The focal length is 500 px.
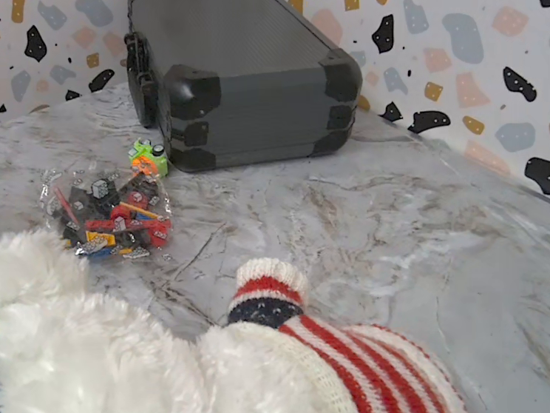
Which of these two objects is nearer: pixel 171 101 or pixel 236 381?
pixel 236 381

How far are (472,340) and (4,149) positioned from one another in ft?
1.692

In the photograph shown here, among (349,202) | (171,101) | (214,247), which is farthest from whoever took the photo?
(349,202)

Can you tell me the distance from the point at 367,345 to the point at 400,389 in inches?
0.86

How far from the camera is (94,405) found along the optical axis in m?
0.151

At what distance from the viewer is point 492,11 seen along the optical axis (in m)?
0.616

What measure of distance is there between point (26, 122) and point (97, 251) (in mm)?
286

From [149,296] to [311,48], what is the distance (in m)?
0.327

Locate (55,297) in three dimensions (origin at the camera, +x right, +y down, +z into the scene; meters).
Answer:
(-0.085, 0.033, 0.177)

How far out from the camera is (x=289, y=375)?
0.181 metres

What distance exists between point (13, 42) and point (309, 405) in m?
0.652

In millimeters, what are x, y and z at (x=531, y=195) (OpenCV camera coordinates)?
(262, -7, 599)

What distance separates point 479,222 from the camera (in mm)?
544

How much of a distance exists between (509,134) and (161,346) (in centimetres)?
56.3

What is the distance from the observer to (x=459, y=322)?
43.4 cm

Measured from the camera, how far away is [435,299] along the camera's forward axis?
0.451 metres

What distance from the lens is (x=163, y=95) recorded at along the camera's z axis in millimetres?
530

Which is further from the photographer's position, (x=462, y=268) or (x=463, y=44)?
(x=463, y=44)

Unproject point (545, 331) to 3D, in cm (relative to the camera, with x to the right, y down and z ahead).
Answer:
(20.7, 9.6, 44.0)

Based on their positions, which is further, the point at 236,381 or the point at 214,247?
the point at 214,247

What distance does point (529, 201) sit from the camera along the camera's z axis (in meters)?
0.583

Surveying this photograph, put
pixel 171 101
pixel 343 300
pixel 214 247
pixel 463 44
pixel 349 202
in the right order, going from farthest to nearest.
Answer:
pixel 463 44 → pixel 349 202 → pixel 171 101 → pixel 214 247 → pixel 343 300

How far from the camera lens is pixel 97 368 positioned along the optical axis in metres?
0.158
